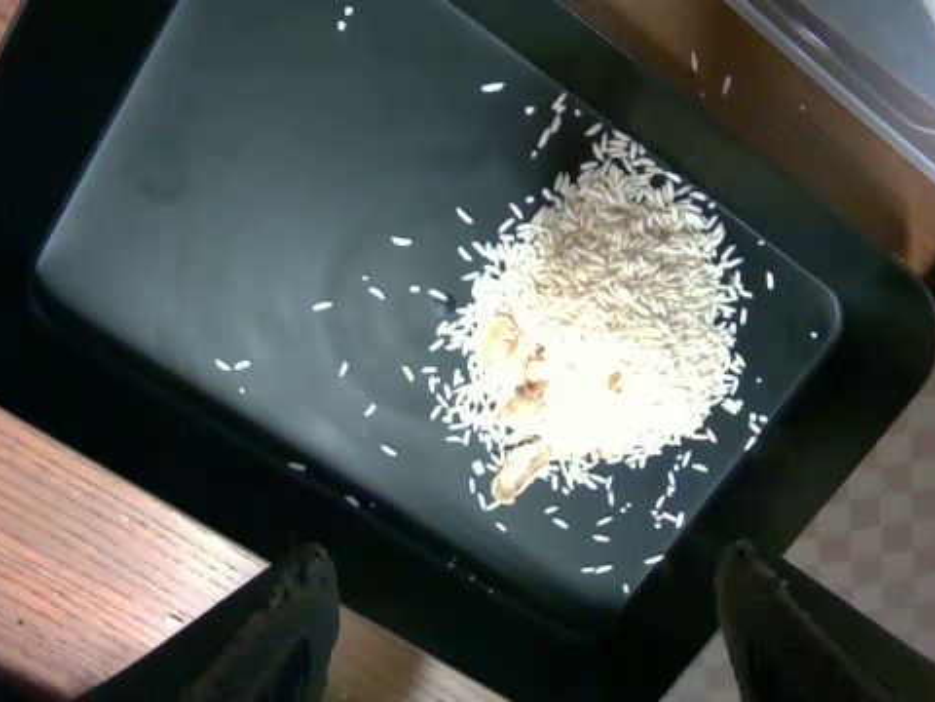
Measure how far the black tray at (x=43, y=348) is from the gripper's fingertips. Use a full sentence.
The black tray at (x=43, y=348) sits 20.6 cm from the gripper's fingertips.

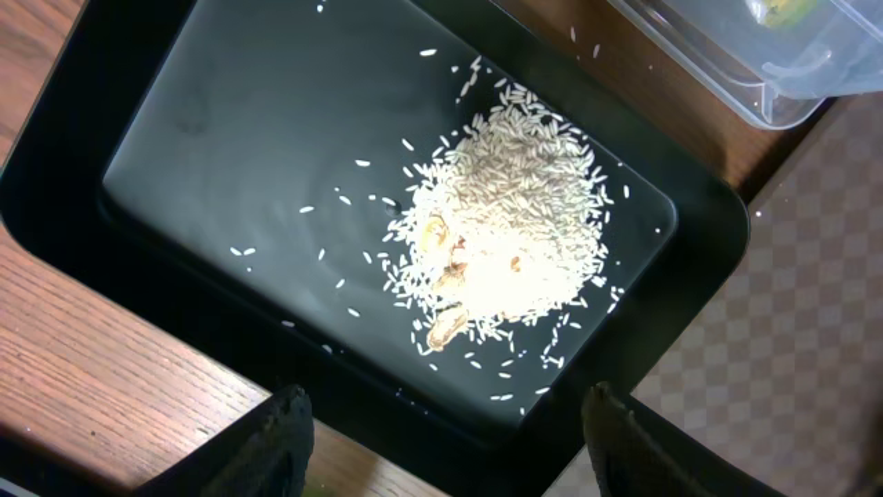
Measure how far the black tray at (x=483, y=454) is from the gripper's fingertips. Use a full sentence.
The black tray at (x=483, y=454) sits 17.3 cm from the gripper's fingertips.

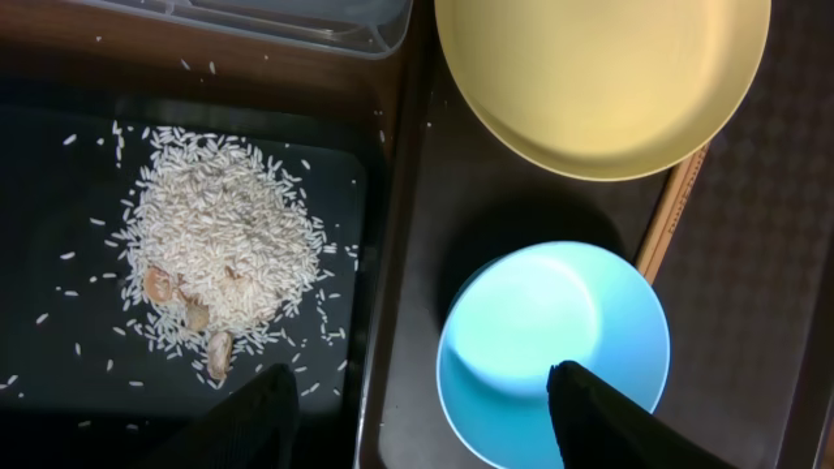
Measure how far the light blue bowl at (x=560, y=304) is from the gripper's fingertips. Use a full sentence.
The light blue bowl sits 17.6 cm from the gripper's fingertips.

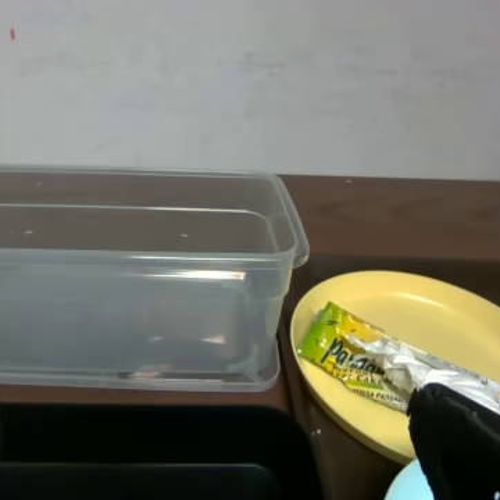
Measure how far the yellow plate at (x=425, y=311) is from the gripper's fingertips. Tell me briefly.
The yellow plate sits 32.8 cm from the gripper's fingertips.

